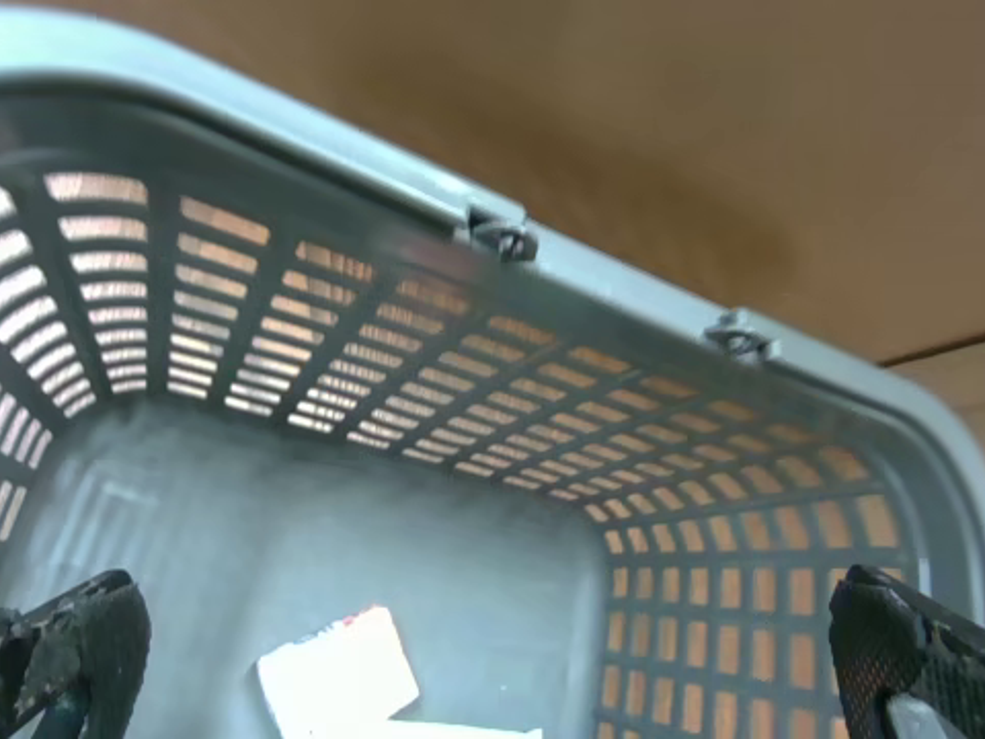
What's the left-right separation from the fingertips to the grey basket at (x=210, y=370)? Say it as you would aloud. Fourteen centimetres to the left
How much does the wrist need to advance for the fingertips to be even with the grey basket at (x=210, y=370)? Say it as you would aloud. Twenty-two centimetres
